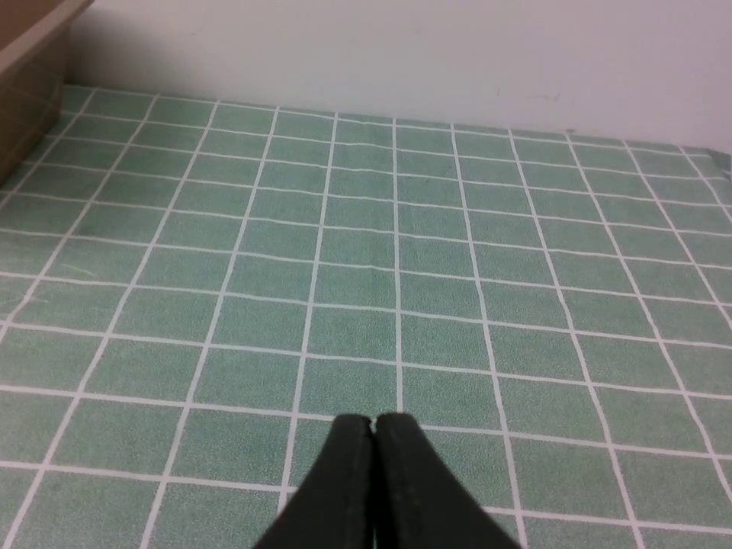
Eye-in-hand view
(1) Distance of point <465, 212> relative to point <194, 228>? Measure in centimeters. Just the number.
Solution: 18.5
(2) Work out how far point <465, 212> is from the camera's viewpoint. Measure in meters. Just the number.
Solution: 0.484
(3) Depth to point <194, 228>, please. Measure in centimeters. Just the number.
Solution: 43.7
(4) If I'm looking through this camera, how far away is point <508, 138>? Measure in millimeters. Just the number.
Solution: 589
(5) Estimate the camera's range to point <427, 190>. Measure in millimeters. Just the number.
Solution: 505
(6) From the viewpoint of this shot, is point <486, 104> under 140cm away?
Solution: Yep.
